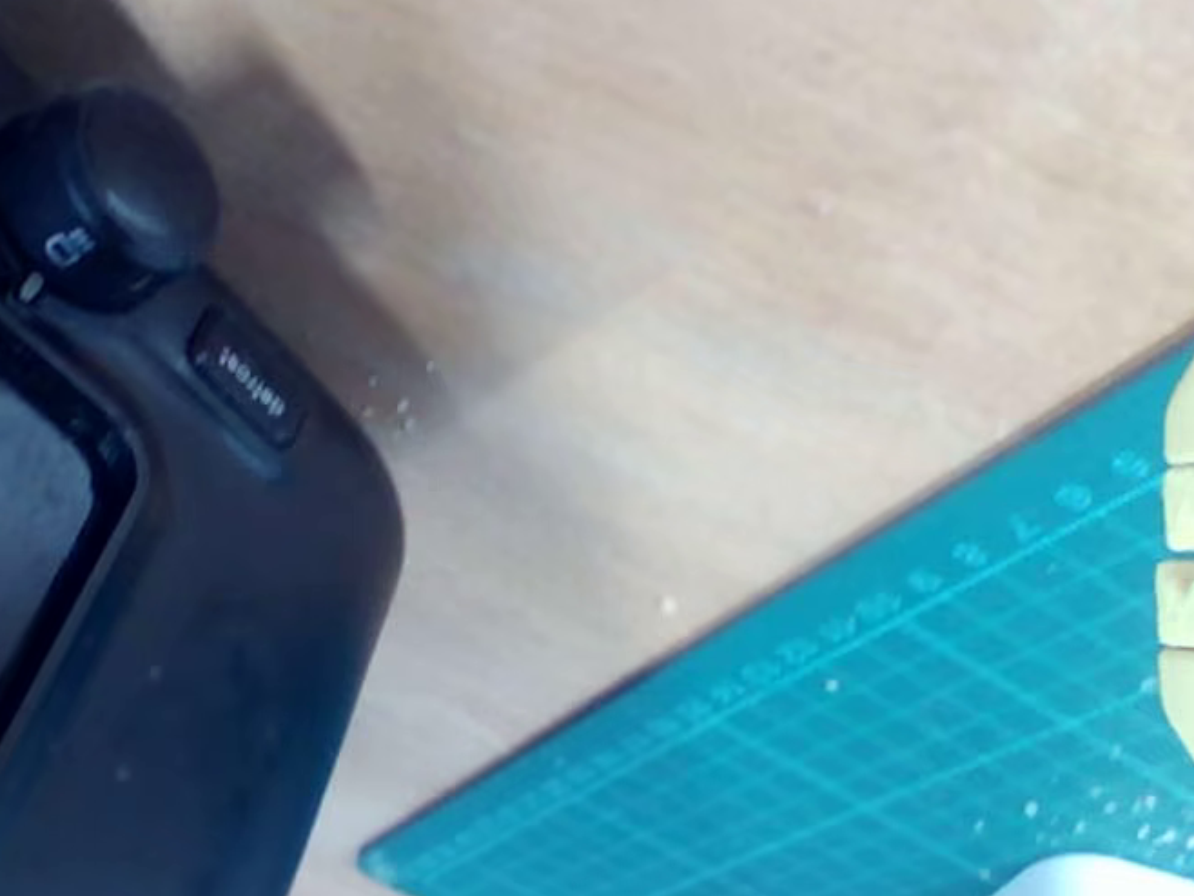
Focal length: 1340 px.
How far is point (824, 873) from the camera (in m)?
0.465
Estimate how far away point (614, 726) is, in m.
0.434
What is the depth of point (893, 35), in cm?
25.0
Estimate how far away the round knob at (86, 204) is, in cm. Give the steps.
Actual size ≈ 4.1 cm
Endpoints: (1, 253), (194, 143)
Size in pixels = √((194 − 1)² + (253 − 143)²) = 222 px
Distance from the camera = focal length × actual size ÷ size in pixels = 1340 × 4.1 ÷ 222 = 24.7 cm
